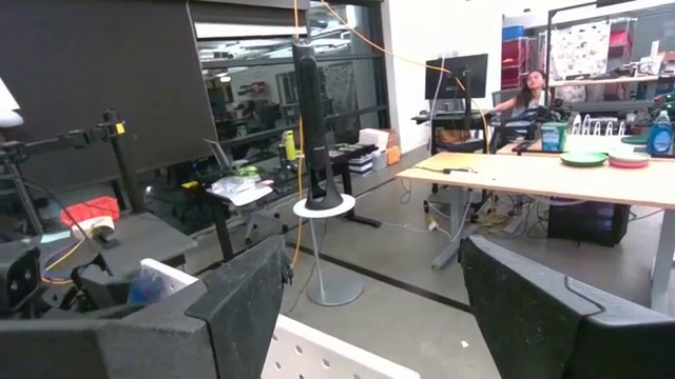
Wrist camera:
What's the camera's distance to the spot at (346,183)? 3.53 m.
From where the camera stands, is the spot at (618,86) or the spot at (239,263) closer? The spot at (239,263).
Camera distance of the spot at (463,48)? 5.00 m.
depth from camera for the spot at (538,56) 4.76 m.
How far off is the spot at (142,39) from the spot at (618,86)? 6.00 m.
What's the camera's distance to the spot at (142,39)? 2.89 m.
